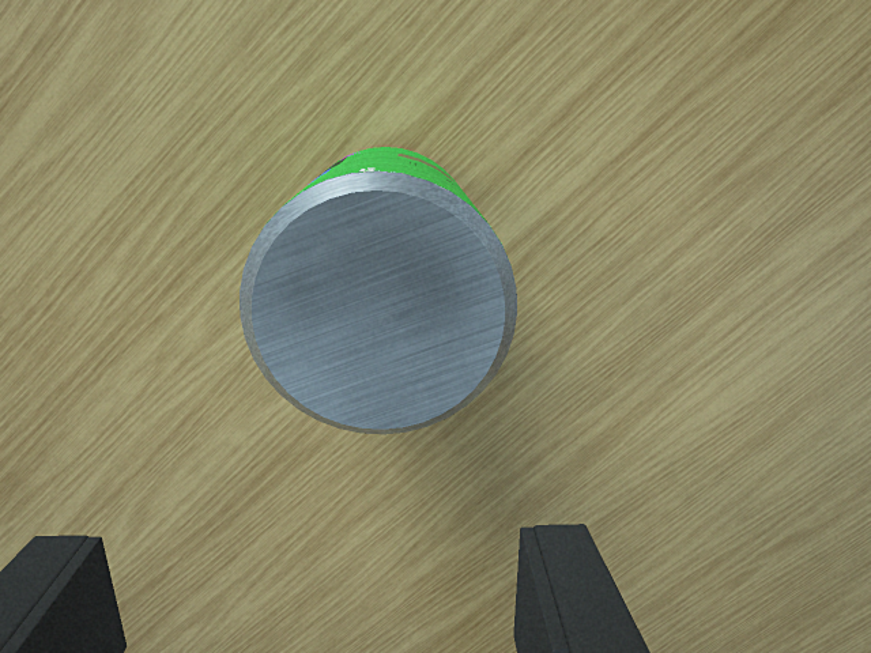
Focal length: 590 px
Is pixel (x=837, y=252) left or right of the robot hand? Right.
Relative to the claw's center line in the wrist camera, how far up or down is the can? Up 0.028 m.
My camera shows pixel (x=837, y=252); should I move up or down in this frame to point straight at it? Up.
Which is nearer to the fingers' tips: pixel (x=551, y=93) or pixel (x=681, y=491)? Pixel (x=551, y=93).
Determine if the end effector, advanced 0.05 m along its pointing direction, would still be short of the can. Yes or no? Yes.
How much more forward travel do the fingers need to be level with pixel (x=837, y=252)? 0.185 m.
